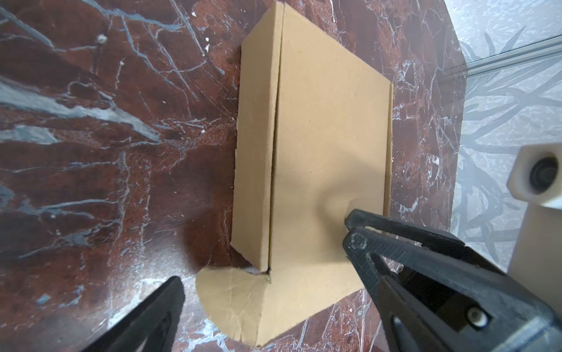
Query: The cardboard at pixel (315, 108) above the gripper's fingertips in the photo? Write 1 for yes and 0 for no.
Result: 1
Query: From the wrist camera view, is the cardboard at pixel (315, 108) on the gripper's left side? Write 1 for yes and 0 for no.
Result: 0
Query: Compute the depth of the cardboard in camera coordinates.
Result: approx. 5.5 in
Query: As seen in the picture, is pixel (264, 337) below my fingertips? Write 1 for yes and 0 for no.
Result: 1
